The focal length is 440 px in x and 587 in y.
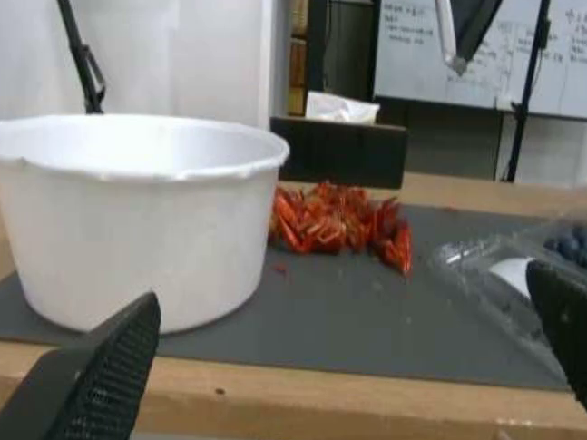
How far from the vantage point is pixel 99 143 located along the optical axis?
434 millimetres

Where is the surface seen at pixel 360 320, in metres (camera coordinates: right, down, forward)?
(0.053, 0.059, 0.343)

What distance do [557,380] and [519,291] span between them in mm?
78

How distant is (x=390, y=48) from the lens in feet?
8.122

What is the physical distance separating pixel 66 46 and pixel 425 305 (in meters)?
0.800

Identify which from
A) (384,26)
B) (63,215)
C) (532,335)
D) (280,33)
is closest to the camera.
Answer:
(63,215)

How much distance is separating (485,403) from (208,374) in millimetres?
174

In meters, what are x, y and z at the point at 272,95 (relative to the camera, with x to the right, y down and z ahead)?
(-0.042, -0.195, 0.943)

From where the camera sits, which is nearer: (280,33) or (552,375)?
(552,375)

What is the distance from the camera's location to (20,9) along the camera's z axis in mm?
858

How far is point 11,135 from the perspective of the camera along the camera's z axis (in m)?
0.351

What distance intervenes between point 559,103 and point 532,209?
2.223 meters

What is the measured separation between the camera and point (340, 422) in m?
0.255

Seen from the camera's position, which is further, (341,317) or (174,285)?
(341,317)

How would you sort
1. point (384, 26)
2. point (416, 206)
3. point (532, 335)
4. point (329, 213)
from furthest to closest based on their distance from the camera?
1. point (384, 26)
2. point (416, 206)
3. point (329, 213)
4. point (532, 335)

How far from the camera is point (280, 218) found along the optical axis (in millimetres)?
459

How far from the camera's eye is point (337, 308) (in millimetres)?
358

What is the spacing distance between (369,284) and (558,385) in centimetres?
16.2

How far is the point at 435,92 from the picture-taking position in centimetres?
252.3

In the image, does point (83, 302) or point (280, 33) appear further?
point (280, 33)

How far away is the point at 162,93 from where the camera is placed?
88.0cm

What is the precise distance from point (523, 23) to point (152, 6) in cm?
226.8

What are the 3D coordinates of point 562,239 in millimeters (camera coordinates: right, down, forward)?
(288, 15, 463)
